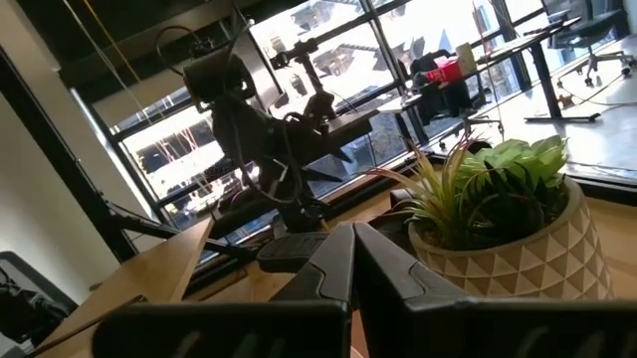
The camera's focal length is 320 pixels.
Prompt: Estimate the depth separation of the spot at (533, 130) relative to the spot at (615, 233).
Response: approx. 285 cm

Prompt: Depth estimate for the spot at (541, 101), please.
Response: approx. 344 cm

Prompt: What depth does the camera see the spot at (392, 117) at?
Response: approx. 317 cm

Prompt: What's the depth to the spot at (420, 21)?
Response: approx. 343 cm

